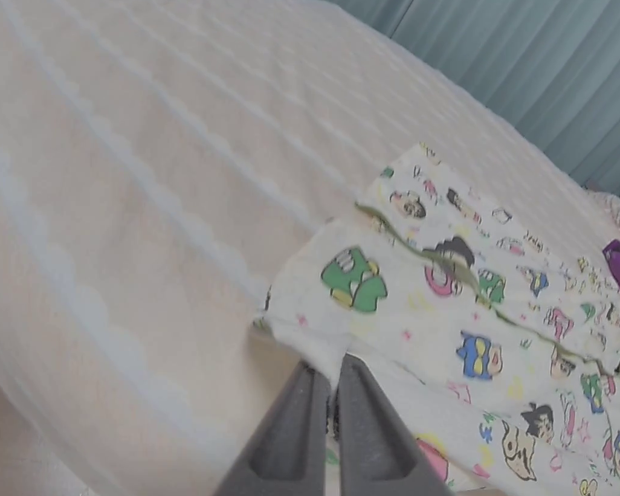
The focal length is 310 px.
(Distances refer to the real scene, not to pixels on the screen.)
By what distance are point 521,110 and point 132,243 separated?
5.710ft

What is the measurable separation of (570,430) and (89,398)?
1.103 ft

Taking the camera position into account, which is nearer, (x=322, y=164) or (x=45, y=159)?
(x=45, y=159)

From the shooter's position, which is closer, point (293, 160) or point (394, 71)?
point (293, 160)

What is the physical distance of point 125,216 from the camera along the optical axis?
0.17 m

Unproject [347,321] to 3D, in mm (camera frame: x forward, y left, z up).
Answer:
(193, -23, -46)

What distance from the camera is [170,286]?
0.533 feet

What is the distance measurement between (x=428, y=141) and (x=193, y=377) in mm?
482

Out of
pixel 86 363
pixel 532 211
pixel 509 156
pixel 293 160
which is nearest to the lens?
pixel 86 363

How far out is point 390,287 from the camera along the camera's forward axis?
0.22 m

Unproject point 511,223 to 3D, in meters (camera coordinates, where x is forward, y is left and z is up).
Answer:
(0.396, -0.286, 0.028)

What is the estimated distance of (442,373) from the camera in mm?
195

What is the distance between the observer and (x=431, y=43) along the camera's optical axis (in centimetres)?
128.6

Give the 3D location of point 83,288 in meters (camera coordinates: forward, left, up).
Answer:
(0.141, 0.114, -0.024)

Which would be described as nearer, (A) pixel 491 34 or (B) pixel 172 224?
(B) pixel 172 224

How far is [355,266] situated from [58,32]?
0.39m

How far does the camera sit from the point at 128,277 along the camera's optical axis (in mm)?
154

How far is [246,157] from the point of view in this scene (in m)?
0.25

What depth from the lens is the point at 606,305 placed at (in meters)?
0.35

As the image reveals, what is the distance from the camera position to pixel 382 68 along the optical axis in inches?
26.59

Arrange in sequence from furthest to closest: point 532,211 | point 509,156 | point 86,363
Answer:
point 509,156
point 532,211
point 86,363

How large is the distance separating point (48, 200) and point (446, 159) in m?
0.50

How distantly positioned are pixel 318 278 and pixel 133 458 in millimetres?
140
